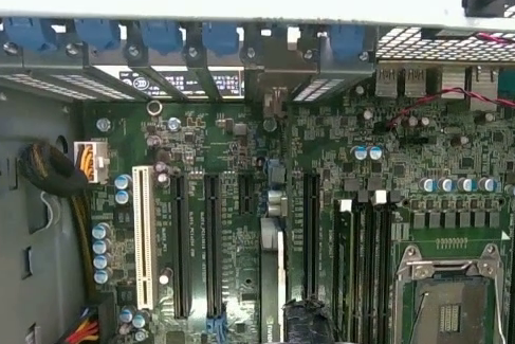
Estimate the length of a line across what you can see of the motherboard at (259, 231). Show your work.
Actual size: about 27.2 cm
Endpoints: (92, 234), (514, 227)
Size in pixels = sqrt((514 - 92)^2 + (234 - 227)^2) = 422 px
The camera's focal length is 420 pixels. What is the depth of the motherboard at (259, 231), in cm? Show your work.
Distance from the camera = focal length * actual size / size in pixels = 420 * 27.2 / 422 = 27.1 cm
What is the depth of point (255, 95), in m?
0.227
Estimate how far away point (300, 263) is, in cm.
26.6
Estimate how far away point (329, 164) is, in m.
0.264
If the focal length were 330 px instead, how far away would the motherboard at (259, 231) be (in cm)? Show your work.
Distance from the camera = focal length * actual size / size in pixels = 330 * 27.2 / 422 = 21.3 cm
